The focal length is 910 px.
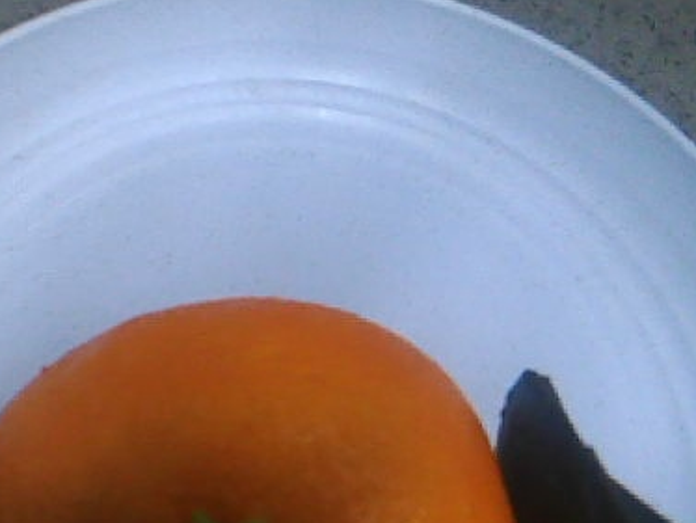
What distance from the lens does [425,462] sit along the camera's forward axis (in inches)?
3.67

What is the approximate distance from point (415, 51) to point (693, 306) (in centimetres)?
8.7

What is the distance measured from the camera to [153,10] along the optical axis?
0.702 feet

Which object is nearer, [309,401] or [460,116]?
[309,401]

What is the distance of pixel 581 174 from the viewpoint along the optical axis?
0.734ft

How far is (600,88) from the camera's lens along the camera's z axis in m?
0.22

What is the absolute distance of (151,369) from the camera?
95 mm

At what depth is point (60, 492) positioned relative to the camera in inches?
3.42

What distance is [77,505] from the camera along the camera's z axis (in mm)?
86

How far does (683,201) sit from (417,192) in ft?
0.19

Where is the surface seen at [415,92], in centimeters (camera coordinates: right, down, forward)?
(1.6, -4.2, 22.9)

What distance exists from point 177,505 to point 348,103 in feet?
0.52

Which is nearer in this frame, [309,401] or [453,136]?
[309,401]

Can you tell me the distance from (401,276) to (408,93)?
46 millimetres

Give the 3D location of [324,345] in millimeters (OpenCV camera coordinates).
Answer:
(-3, 9, 100)

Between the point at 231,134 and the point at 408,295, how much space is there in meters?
0.06

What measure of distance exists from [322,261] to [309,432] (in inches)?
5.03

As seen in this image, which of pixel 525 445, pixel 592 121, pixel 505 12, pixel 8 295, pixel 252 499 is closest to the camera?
pixel 252 499

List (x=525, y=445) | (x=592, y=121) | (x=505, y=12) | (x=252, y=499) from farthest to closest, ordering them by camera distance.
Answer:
(x=505, y=12) > (x=592, y=121) > (x=525, y=445) > (x=252, y=499)

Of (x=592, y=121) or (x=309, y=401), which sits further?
(x=592, y=121)

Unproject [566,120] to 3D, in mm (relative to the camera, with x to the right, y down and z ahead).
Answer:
(51, -33, 223)

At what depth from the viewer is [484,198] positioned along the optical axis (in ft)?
0.74

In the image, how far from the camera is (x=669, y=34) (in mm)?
269
